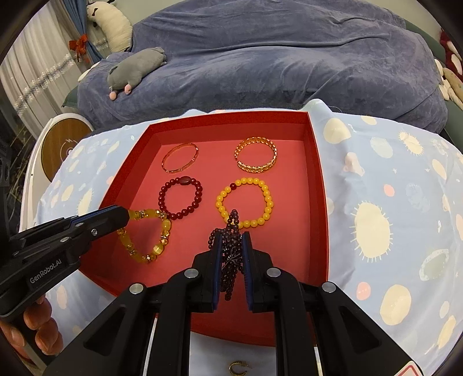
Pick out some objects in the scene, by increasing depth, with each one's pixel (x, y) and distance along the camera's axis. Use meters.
- red box: [295, 236], 0.167 m
- yellow bead bracelet: [261, 220], 0.179 m
- gold bangle: [260, 169], 0.213 m
- dark red bead bracelet: [183, 180], 0.228 m
- gray plush toy: [128, 73], 0.701 m

